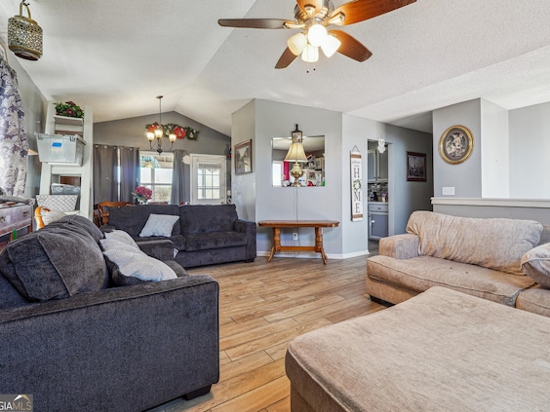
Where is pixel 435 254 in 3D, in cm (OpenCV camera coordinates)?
(148, 45, 237)

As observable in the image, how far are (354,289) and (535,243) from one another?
153 centimetres

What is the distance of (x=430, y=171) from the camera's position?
5.57 metres

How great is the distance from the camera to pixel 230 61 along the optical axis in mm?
3389

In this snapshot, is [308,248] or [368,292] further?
[308,248]

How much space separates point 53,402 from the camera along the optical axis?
972 millimetres

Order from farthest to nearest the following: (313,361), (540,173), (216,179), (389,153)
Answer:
(216,179) → (389,153) → (540,173) → (313,361)

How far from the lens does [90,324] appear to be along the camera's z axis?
1.02 meters

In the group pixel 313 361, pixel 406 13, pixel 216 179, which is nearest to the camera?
pixel 313 361

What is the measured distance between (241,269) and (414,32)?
3233 millimetres

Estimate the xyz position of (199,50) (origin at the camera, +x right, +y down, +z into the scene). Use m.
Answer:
(-0.92, -1.91, 3.25)

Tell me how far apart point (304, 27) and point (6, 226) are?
224 centimetres

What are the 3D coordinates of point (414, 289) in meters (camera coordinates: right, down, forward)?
(1.07, 0.64, 1.97)

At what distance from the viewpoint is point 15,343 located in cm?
92

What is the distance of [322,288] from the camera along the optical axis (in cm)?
280

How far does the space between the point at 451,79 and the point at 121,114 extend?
603 centimetres

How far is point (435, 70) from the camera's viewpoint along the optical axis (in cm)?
286

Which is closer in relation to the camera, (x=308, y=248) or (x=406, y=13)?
(x=406, y=13)

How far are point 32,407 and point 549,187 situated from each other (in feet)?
18.5

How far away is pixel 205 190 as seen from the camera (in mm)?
6850

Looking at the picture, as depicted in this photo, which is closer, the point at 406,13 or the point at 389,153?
the point at 406,13

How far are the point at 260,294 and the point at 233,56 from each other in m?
2.84

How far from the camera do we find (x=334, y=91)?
3.60 m
